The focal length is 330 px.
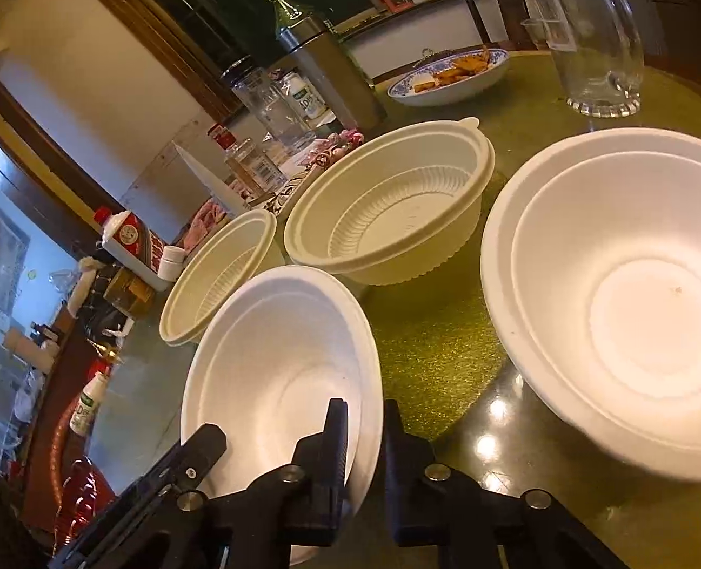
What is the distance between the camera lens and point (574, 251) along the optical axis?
5.03 inches

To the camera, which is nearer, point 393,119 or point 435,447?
point 435,447

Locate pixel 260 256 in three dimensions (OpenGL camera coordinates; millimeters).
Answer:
(-65, 21, -234)

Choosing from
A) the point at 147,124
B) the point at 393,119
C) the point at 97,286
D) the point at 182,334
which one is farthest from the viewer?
the point at 147,124

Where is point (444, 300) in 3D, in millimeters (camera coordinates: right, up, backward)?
(55, -9, -191)

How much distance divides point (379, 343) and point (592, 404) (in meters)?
0.14

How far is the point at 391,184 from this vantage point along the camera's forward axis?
0.26 metres

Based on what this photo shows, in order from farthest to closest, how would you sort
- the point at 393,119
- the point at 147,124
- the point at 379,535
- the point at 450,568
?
1. the point at 147,124
2. the point at 393,119
3. the point at 379,535
4. the point at 450,568

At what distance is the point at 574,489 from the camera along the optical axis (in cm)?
9.6

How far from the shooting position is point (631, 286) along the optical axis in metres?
0.12

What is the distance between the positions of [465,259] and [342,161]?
129 mm

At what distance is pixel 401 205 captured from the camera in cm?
25.7

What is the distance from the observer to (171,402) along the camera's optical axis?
1.081ft

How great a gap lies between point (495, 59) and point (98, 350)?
0.87m

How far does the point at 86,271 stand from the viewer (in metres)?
0.59

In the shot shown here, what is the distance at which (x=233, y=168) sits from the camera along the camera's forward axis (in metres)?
0.43

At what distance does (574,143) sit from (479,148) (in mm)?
63

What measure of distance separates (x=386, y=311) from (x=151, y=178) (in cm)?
194.3

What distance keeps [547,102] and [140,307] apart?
0.66 metres

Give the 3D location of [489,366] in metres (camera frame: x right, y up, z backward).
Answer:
(0.069, -0.039, -0.151)

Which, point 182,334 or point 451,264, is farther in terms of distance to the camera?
point 182,334

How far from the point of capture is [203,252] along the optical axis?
0.33 metres

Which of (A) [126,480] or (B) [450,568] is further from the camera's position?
(A) [126,480]
